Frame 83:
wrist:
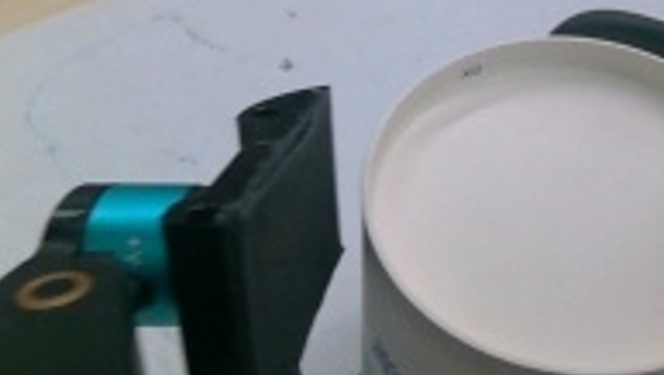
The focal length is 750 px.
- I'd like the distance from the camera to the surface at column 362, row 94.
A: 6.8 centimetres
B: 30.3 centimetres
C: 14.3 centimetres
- B
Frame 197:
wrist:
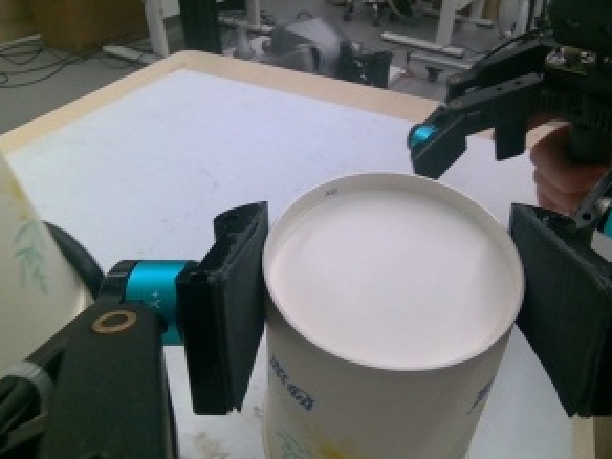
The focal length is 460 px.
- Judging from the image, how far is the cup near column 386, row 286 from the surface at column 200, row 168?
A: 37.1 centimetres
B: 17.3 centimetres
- A
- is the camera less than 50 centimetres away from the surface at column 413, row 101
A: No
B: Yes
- A
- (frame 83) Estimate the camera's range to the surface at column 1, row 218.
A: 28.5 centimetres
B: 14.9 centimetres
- A
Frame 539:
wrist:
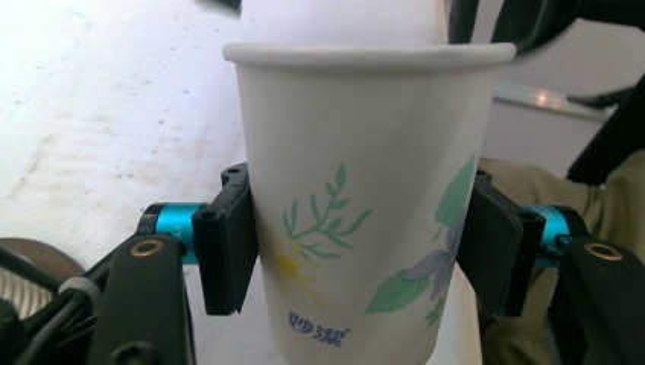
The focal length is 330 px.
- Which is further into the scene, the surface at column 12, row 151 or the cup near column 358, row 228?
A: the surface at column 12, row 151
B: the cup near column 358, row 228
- A
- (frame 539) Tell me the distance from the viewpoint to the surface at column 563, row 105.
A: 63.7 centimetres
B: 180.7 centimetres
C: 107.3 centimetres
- C
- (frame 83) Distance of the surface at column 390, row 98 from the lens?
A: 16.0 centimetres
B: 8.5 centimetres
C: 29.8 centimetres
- C
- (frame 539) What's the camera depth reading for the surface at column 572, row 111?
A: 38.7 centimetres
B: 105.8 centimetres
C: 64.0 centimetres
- B
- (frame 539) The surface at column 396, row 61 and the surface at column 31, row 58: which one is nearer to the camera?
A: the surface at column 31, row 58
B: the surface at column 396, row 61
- B
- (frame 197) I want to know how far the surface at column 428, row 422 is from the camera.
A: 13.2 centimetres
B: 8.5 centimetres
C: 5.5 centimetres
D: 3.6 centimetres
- B
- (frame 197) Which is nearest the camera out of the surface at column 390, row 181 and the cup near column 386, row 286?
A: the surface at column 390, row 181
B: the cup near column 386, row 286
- B
